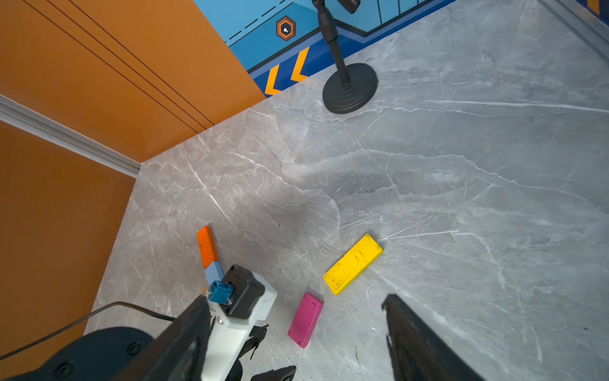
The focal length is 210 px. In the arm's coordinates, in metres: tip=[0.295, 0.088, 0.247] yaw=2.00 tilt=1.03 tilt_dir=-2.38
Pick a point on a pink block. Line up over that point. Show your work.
Pink block: pixel (309, 310)
Spot straight below the gripper: (383, 308)
Offset right in the picture ≈ -0.101 m
Offset up in the picture ≈ -0.003 m
Picture right, in the arm's axes = (cos(yaw), sin(yaw)) = (cos(2.00), sin(2.00)) = (-0.416, 0.909)
Picture up, in the arm's axes = (-sin(yaw), cos(yaw)) = (-0.909, -0.416)
Move = offset right × picture right + offset up × picture up = -0.101 × (-0.416, 0.909) + (-0.003) × (-0.909, -0.416) = (0.045, -0.091) m
New position = tip + move = (0.295, 0.088) + (0.045, -0.091) = (0.340, -0.003) m
Distance to move = √(0.045² + (-0.091)²) = 0.102 m
Lined up before moving (within 0.02 m)? 0.102 ≥ 0.02, so no
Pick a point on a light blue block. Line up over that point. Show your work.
Light blue block: pixel (214, 274)
Spot straight below the gripper: (383, 308)
Offset right in the picture ≈ -0.303 m
Offset up in the picture ≈ 0.051 m
Picture right, in the arm's axes = (cos(yaw), sin(yaw)) = (cos(2.00), sin(2.00)) = (-0.416, 0.909)
Picture up, in the arm's axes = (-sin(yaw), cos(yaw)) = (-0.909, -0.416)
Move = offset right × picture right + offset up × picture up = -0.303 × (-0.416, 0.909) + 0.051 × (-0.909, -0.416) = (0.080, -0.297) m
New position = tip + move = (0.295, 0.088) + (0.080, -0.297) = (0.375, -0.209) m
Distance to move = √(0.080² + (-0.297)²) = 0.308 m
Lined up before moving (within 0.02 m)? 0.308 ≥ 0.02, so no
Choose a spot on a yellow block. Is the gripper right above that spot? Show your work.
Yellow block: pixel (366, 250)
Spot straight below the gripper: (383, 308)
Offset right in the picture ≈ -0.010 m
Offset up in the picture ≈ 0.067 m
Picture right, in the arm's axes = (cos(yaw), sin(yaw)) = (cos(2.00), sin(2.00)) = (-0.416, 0.909)
Picture up, in the arm's axes = (-sin(yaw), cos(yaw)) = (-0.909, -0.416)
Move = offset right × picture right + offset up × picture up = -0.010 × (-0.416, 0.909) + 0.067 × (-0.909, -0.416) = (-0.057, -0.037) m
New position = tip + move = (0.295, 0.088) + (-0.057, -0.037) = (0.238, 0.051) m
Distance to move = √((-0.057)² + (-0.037)²) = 0.068 m
Lined up (within 0.02 m)? 0.068 ≥ 0.02, so no
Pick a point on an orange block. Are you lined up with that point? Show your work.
Orange block: pixel (204, 236)
Spot straight below the gripper: (383, 308)
Offset right in the picture ≈ -0.355 m
Offset up in the picture ≈ 0.127 m
Picture right, in the arm's axes = (cos(yaw), sin(yaw)) = (cos(2.00), sin(2.00)) = (-0.416, 0.909)
Picture up, in the arm's axes = (-sin(yaw), cos(yaw)) = (-0.909, -0.416)
Move = offset right × picture right + offset up × picture up = -0.355 × (-0.416, 0.909) + 0.127 × (-0.909, -0.416) = (0.032, -0.376) m
New position = tip + move = (0.295, 0.088) + (0.032, -0.376) = (0.327, -0.288) m
Distance to move = √(0.032² + (-0.376)²) = 0.377 m
Lined up (within 0.02 m)? 0.377 ≥ 0.02, so no
